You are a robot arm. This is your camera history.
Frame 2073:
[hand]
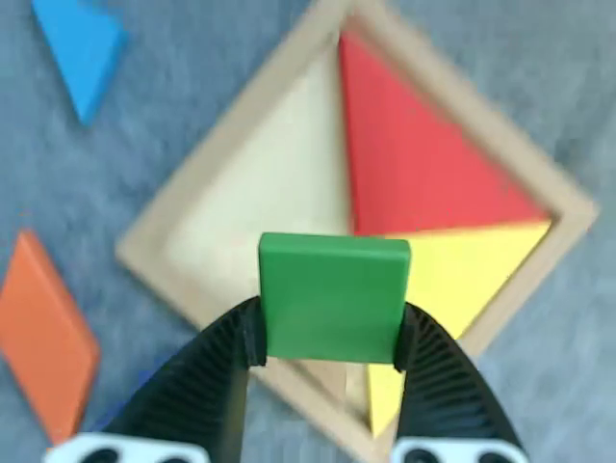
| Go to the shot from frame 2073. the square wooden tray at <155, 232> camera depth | 6 inches. |
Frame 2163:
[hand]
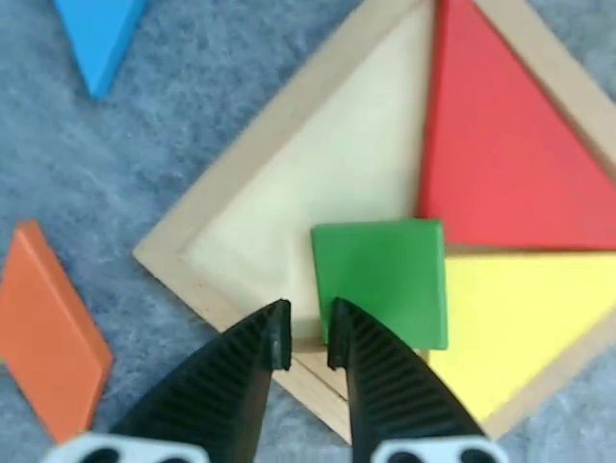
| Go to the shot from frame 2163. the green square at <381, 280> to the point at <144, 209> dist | 3 inches. |
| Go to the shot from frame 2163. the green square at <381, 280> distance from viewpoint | 5 inches. |
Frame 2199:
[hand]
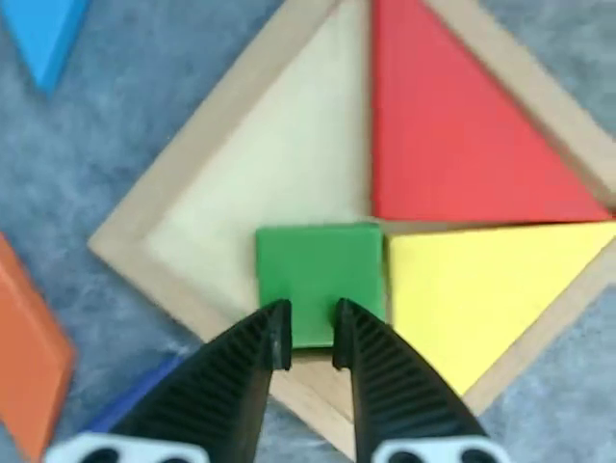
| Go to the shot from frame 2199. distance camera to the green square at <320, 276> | 5 inches. |
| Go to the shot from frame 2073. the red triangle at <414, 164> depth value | 6 inches. |
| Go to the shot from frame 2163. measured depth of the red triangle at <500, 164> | 5 inches. |
